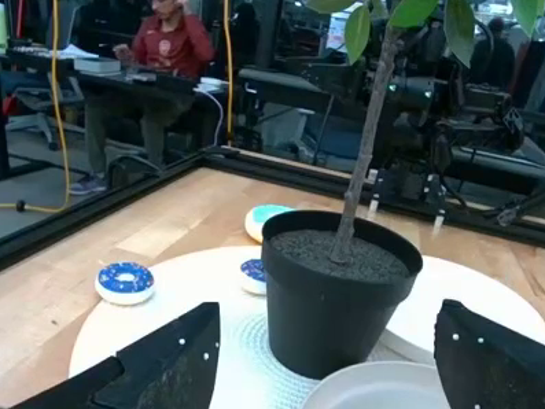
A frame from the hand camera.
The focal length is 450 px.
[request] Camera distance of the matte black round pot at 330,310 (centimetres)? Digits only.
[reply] 30.1
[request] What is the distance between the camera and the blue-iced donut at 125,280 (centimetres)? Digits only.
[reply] 38.8
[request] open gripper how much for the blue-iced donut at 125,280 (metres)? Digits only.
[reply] 0.047
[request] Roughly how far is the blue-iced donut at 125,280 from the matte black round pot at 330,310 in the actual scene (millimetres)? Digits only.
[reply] 192
